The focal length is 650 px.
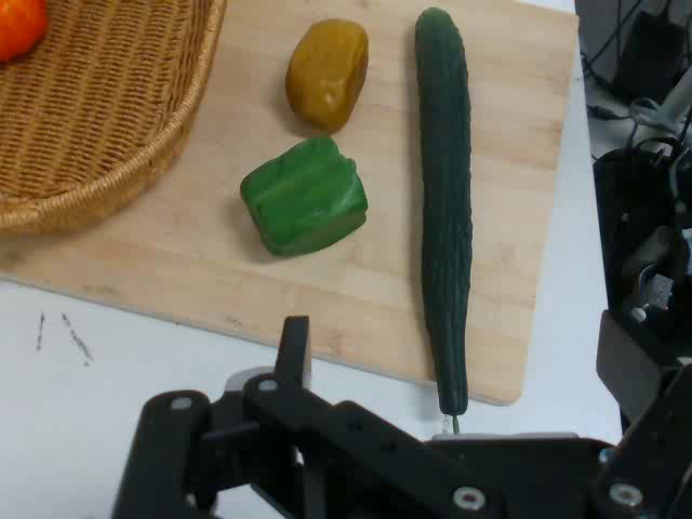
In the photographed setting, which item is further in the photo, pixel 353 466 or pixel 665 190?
pixel 665 190

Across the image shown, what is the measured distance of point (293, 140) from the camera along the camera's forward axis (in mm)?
506

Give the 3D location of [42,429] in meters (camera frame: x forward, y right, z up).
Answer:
(0.415, -0.191, -0.108)

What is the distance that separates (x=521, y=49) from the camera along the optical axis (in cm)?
55.2

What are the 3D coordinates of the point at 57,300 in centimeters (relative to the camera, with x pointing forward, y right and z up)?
(45.1, -19.8, -2.8)

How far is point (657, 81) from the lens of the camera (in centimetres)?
110.7

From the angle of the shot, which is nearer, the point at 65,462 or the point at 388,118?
the point at 65,462

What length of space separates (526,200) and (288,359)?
379 millimetres

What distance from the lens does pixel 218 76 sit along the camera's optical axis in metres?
0.53

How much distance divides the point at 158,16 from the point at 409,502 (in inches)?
21.13

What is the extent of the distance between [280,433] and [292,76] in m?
0.41

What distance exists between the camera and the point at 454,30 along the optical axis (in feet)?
1.70

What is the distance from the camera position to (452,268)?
44.3cm

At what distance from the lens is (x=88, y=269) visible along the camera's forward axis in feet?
1.50

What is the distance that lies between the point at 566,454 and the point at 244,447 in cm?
6.1

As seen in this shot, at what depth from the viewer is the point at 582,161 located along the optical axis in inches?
20.23

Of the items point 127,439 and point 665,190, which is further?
point 665,190

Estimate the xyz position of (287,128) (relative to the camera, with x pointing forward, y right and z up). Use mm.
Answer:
(510, -46, 102)

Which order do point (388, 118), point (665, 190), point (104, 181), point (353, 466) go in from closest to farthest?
point (353, 466), point (104, 181), point (388, 118), point (665, 190)

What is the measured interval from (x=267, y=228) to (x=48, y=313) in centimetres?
16.1

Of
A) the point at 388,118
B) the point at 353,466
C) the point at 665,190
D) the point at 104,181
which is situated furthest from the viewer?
the point at 665,190

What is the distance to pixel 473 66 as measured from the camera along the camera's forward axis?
0.54 m

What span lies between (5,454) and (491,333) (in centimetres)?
31.9
